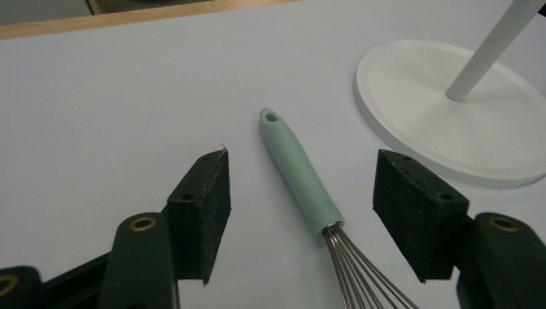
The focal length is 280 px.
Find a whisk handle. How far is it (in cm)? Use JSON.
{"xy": [321, 211], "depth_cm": 17.7}
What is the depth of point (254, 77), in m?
0.293
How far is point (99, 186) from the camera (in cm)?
20.2
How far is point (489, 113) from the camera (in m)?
0.282
